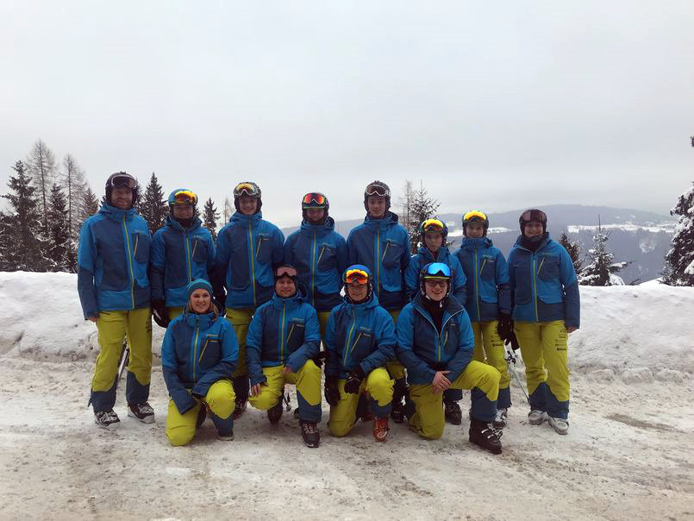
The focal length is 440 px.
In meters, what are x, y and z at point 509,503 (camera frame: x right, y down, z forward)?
(1.32, 1.97, 3.57)

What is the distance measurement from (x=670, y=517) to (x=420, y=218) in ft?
51.2

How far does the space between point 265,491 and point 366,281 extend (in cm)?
228

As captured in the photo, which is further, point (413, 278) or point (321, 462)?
point (413, 278)

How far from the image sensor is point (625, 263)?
68.0 feet

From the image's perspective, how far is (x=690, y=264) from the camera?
15555 mm

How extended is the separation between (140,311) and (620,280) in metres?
18.5

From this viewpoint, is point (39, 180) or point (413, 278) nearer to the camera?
point (413, 278)

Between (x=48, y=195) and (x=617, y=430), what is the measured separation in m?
42.3

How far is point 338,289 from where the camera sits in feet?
18.3

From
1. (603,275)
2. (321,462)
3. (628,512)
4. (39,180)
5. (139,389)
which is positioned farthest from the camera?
(39,180)

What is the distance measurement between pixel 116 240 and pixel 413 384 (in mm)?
3753

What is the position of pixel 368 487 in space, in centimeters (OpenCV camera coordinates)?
(18, 194, 375)

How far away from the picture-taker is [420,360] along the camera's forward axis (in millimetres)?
4816

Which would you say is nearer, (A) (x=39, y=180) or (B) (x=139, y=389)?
(B) (x=139, y=389)

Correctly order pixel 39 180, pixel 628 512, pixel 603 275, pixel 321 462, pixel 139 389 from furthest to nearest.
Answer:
pixel 39 180
pixel 603 275
pixel 139 389
pixel 321 462
pixel 628 512

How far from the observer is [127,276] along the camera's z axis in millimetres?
5004

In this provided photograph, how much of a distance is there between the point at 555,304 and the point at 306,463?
347 centimetres

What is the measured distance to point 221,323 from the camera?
15.9ft

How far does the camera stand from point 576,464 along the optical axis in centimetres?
445

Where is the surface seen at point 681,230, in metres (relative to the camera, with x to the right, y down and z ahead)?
(12.80, -1.14, 16.81)

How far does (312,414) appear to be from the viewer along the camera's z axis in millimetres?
4746

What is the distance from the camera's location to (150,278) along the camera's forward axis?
5.30 meters
